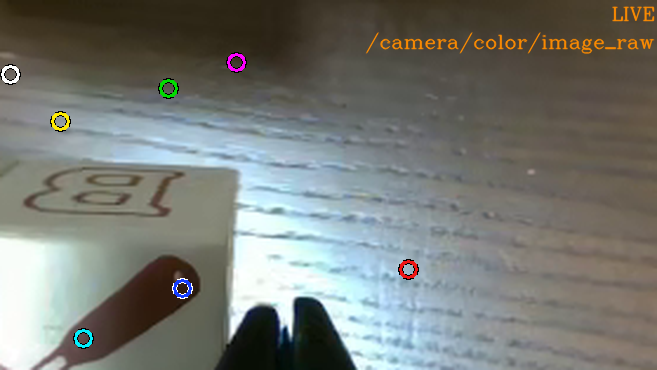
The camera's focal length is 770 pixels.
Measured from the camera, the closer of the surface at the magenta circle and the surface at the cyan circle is the surface at the cyan circle.
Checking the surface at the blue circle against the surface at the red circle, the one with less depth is the surface at the blue circle.
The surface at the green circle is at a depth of 0.15 m.
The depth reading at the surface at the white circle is 0.15 m.
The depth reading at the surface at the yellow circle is 0.15 m.
